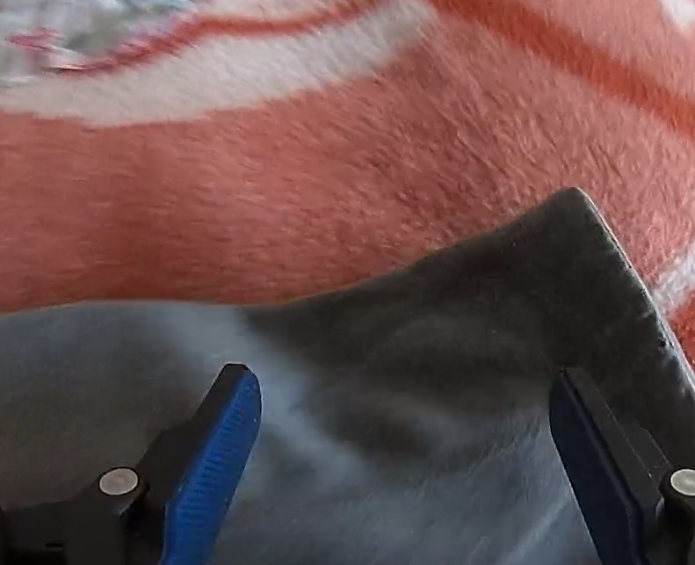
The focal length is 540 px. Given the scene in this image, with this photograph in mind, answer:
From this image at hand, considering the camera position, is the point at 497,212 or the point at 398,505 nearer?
the point at 398,505

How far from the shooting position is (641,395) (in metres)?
0.145

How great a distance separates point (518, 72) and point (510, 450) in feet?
0.705

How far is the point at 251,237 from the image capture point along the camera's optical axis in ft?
0.708

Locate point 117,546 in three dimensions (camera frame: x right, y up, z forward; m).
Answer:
(-0.034, -0.038, 0.067)

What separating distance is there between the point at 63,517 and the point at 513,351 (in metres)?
0.135

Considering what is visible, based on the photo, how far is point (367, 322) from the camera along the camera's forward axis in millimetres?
175

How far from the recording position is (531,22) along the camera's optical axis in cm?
29.5

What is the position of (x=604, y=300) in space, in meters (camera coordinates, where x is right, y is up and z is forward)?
(0.079, -0.007, 0.154)

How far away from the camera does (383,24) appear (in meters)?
0.284

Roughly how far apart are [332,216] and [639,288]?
0.422ft

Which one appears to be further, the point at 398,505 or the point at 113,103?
the point at 113,103

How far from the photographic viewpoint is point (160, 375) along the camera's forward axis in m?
0.149

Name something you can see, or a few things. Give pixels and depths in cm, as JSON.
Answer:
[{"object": "grey pants", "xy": [415, 433], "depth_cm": 15.5}]

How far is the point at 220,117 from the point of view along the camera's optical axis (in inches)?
9.29

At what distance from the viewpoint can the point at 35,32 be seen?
22.5 cm

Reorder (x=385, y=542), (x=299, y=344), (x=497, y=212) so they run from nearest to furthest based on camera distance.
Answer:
(x=385, y=542) < (x=299, y=344) < (x=497, y=212)

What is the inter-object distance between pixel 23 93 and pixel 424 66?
20.8 cm
